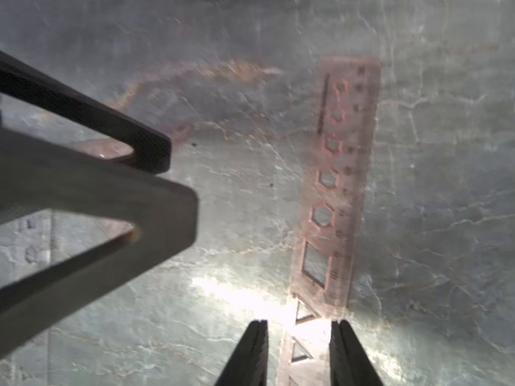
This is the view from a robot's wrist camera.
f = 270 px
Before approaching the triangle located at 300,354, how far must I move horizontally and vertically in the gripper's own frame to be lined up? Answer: To center the triangle located at 300,354 on the tool axis, the gripper moves 2 mm to the right and 51 mm down.
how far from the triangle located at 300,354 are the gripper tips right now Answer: Measured from the fingertips, the triangle located at 300,354 is 59 mm away.
